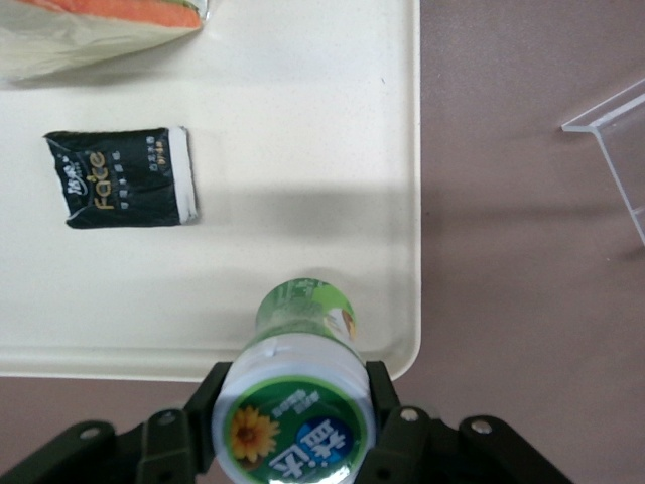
<question>The green gum at (298, 387) and the cream tray at (302, 152): which of them is farther from the lens? Tell me briefly.</question>
<answer>The cream tray is more distant.</answer>
<question>From the camera's point of view, which is nearer: point (255, 81) or point (95, 281)? Tell me briefly.</question>
<answer>Point (255, 81), by the look of it.</answer>
<question>How far into the scene is point (435, 403), counting from the camera in millimetres? A rough figure will do. Tell me briefly.</question>
<answer>It's about 259 mm away.</answer>
